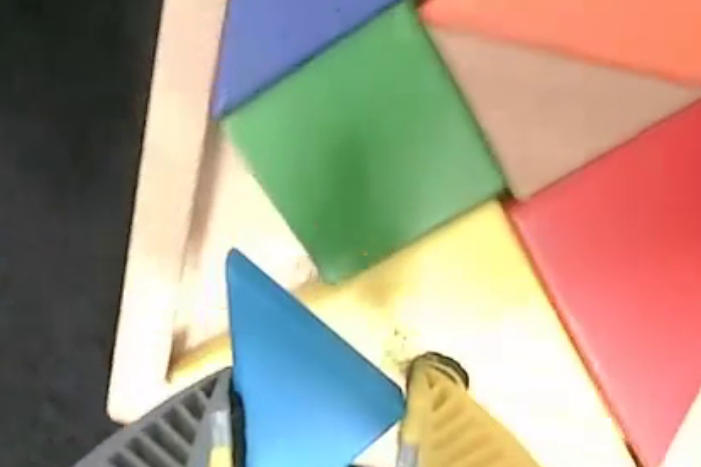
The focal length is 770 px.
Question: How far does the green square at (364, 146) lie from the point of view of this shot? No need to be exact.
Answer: 5 in

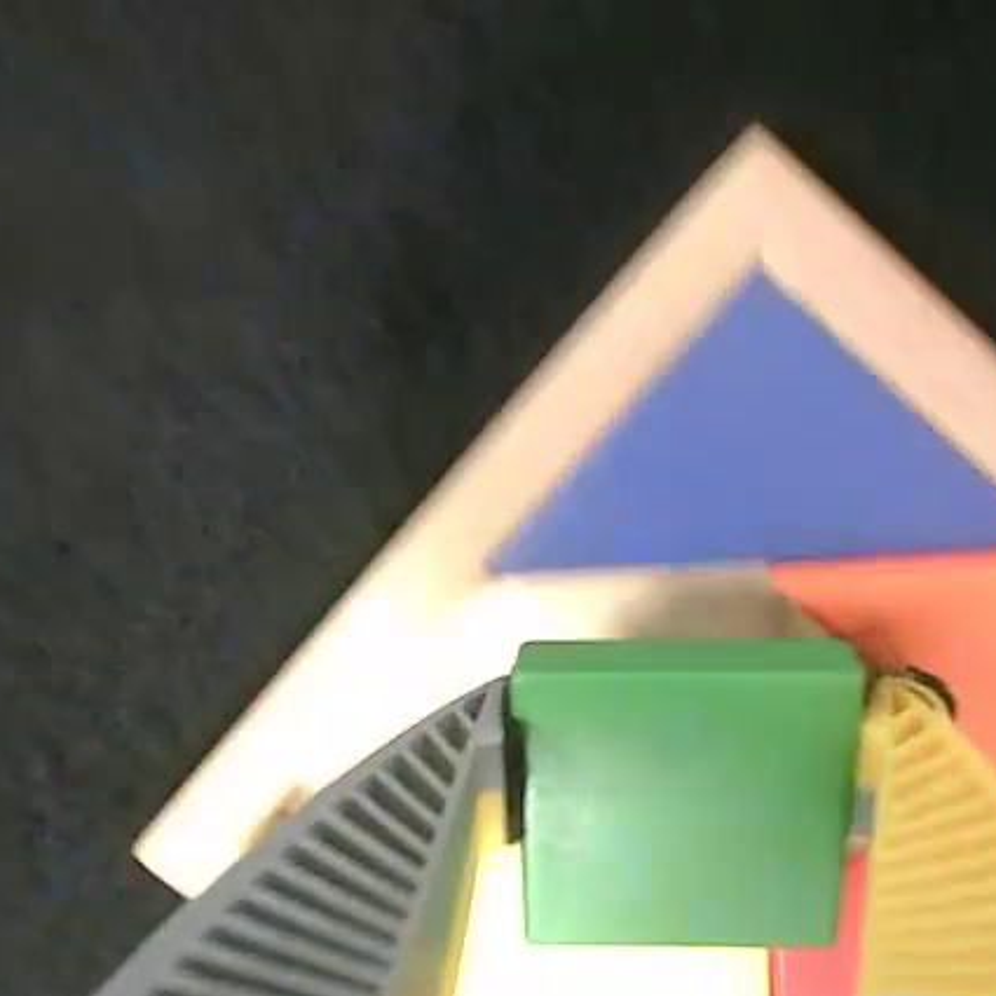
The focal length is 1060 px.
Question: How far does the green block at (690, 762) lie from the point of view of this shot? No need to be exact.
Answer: 4 in

